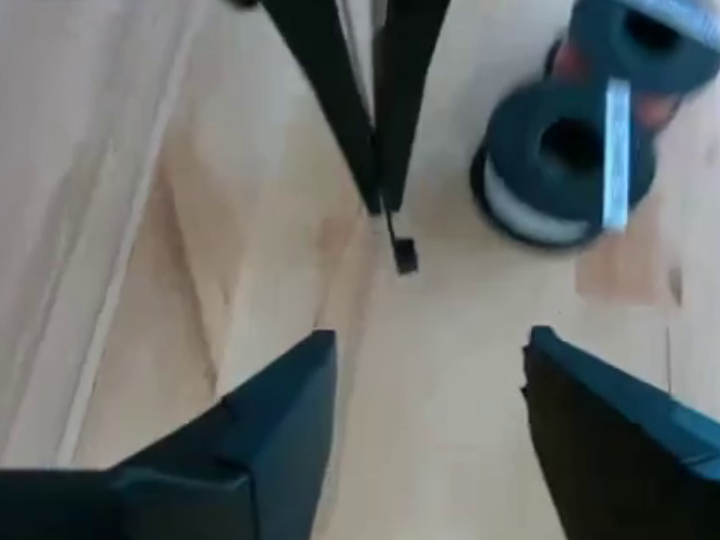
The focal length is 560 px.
* **point (698, 292) depth:** 21.9 cm
* **point (410, 86) or point (657, 342) nearer camera:** point (410, 86)
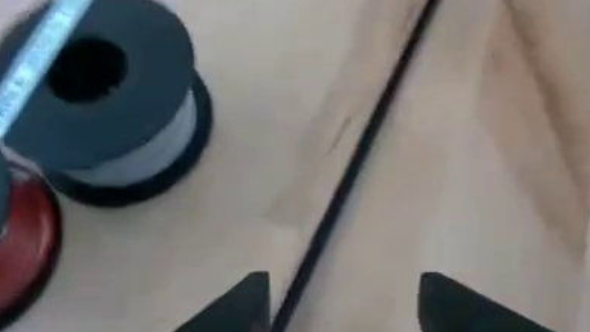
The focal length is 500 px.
* **point (537, 306) depth:** 15.7 cm
* **point (236, 16) or point (61, 141) nearer camera:** point (61, 141)
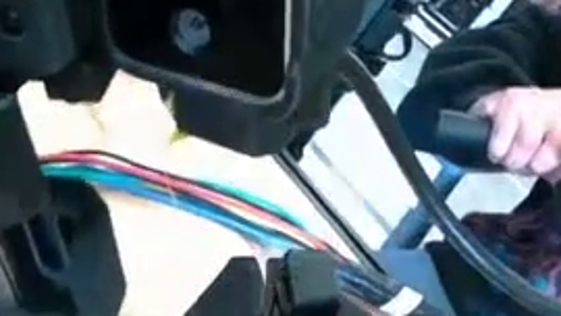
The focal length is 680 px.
* **point (171, 46) depth:** 13.1 cm
* **point (183, 84) or point (148, 296) nearer camera:** point (183, 84)
